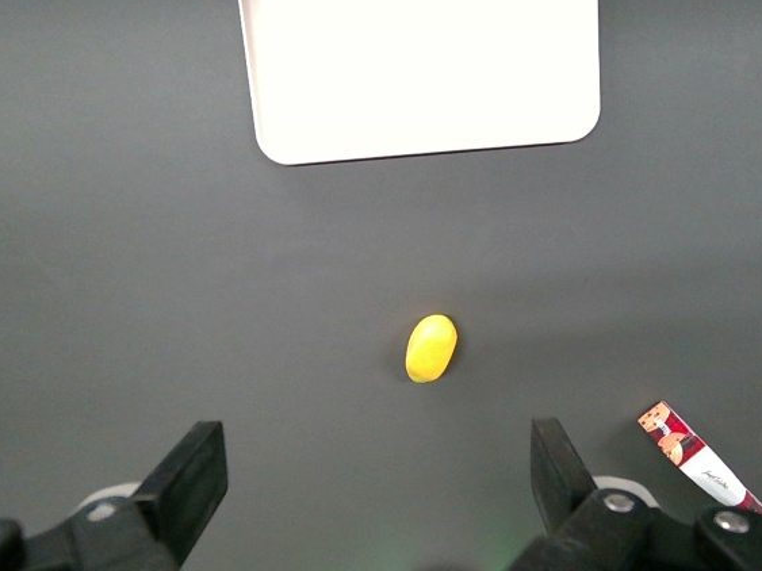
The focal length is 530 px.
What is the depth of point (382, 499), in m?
0.679
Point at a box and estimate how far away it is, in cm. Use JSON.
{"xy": [715, 475], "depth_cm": 57.2}
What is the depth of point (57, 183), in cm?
59.7
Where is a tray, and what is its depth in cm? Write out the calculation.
Pixel: (421, 37)
Opposite edges: (244, 43), (599, 36)
Size in the image = √((599 − 244)² + (43 − 36)²) = 355 px
Real size ≈ 38.3 cm
Depth = focal length × real size ÷ size in the image = 530 × 38.3 ÷ 355 = 57.2 cm
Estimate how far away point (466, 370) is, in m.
0.643
